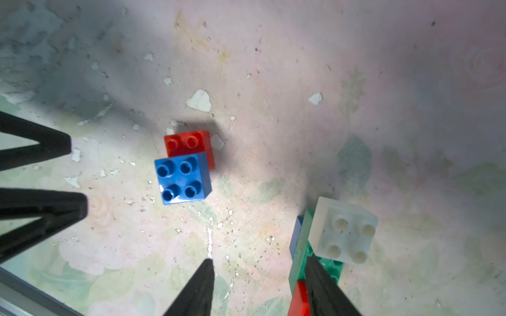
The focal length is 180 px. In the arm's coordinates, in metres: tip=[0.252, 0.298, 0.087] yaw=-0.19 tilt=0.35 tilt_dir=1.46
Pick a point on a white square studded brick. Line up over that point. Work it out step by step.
White square studded brick: pixel (343, 226)
Going straight down, the gripper lands at: (258, 210)
Error right in the picture ≈ 0.052 m
Error up in the picture ≈ 0.014 m (as if seen from straight overhead; perspective puts the point's pixel below the landing spot)
Picture right, in the arm's axes = (cos(yaw), sin(yaw)) = (cos(-0.19), sin(-0.19)) = (0.982, -0.189)
Picture up, in the arm's axes = (-sin(yaw), cos(yaw)) = (0.189, 0.982)
Move = error right * picture right + error up * picture up = 0.052 * (0.982, -0.189) + 0.014 * (0.189, 0.982) = (0.054, 0.004) m
New position = tip + move = (0.252, 0.298) + (0.054, 0.004) = (0.306, 0.302) m
Distance to move = sqrt(0.054^2 + 0.004^2) = 0.054 m
Lined up before the move (within 0.02 m)? 0.054 >= 0.02, so no
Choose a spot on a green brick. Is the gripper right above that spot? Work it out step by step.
Green brick: pixel (332, 266)
Going straight down, the gripper lands at: (258, 210)
Error right in the picture ≈ 0.057 m
Error up in the picture ≈ -0.025 m
Picture right, in the arm's axes = (cos(yaw), sin(yaw)) = (cos(-0.19), sin(-0.19)) = (0.982, -0.189)
Picture up, in the arm's axes = (-sin(yaw), cos(yaw)) = (0.189, 0.982)
Move = error right * picture right + error up * picture up = 0.057 * (0.982, -0.189) + (-0.025) * (0.189, 0.982) = (0.051, -0.035) m
New position = tip + move = (0.252, 0.298) + (0.051, -0.035) = (0.303, 0.263) m
Distance to move = sqrt(0.051^2 + (-0.035)^2) = 0.062 m
Lined up (within 0.02 m)? 0.062 >= 0.02, so no
